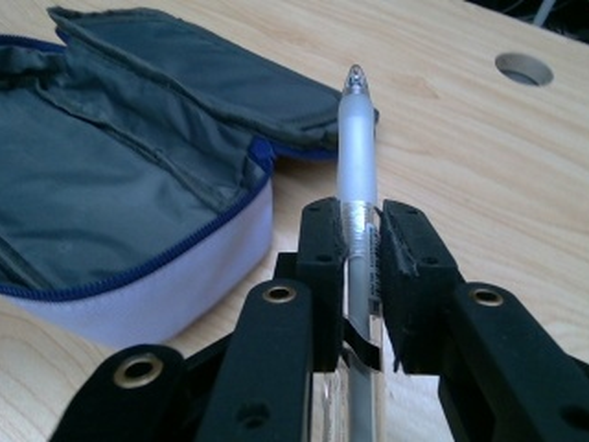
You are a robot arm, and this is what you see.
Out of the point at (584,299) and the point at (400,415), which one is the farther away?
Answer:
the point at (584,299)
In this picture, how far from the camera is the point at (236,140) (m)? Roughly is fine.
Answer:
0.21 meters
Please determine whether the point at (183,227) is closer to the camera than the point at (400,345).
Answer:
no
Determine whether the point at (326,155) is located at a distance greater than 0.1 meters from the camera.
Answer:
yes
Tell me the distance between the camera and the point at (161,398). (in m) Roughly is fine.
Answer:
0.05 meters
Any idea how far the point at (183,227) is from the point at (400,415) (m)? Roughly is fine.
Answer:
0.14 meters
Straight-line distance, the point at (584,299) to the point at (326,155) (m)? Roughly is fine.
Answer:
0.15 meters
